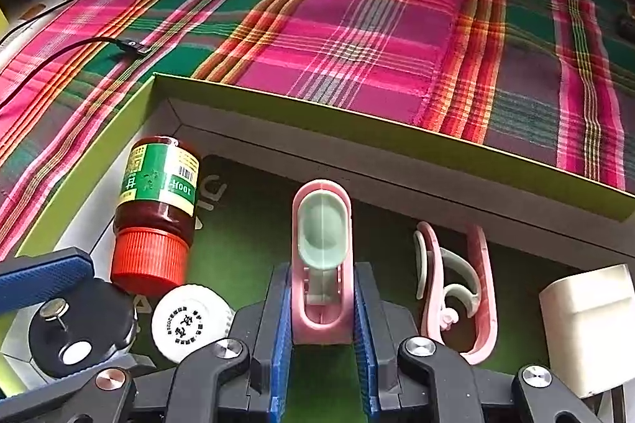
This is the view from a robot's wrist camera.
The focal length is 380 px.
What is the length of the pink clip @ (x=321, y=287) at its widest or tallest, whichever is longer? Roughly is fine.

0.05 m

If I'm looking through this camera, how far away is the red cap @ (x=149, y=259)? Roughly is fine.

0.11 m

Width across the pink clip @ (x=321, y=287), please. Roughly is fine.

0.02 m

